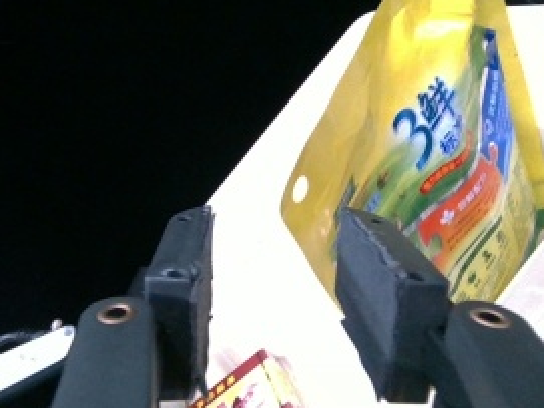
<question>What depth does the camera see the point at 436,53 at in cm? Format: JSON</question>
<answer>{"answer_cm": 16.9}</answer>
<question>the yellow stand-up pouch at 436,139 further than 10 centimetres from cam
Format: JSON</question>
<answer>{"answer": true}</answer>
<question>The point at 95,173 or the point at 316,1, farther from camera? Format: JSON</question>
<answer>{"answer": "point at 316,1"}</answer>
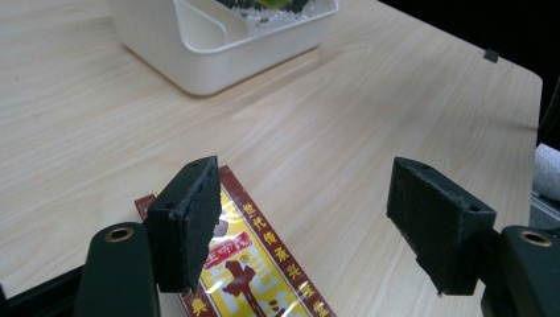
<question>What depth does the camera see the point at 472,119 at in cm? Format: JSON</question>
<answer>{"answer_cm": 33.4}</answer>
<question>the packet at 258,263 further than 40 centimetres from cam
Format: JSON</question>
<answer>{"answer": false}</answer>
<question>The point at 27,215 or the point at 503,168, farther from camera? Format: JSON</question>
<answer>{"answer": "point at 503,168"}</answer>
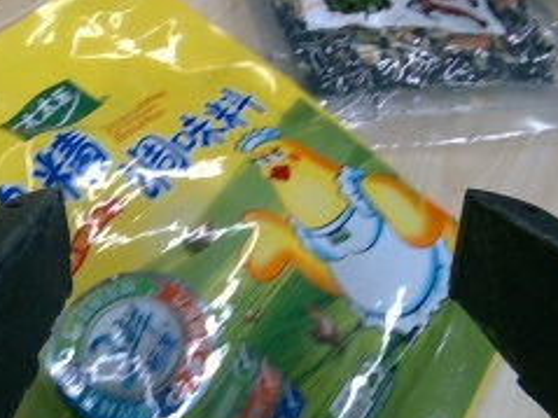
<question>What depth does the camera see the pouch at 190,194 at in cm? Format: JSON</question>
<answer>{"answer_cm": 15.3}</answer>
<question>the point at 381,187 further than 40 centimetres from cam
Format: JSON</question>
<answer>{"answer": false}</answer>
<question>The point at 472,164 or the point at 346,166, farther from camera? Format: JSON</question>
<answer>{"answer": "point at 472,164"}</answer>
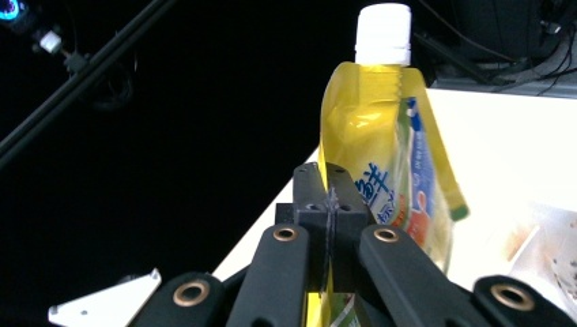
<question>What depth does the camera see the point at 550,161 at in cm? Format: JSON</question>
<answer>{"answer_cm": 31.6}</answer>
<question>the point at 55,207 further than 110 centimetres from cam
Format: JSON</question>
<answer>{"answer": false}</answer>
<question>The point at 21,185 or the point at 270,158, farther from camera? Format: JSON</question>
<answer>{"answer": "point at 270,158"}</answer>
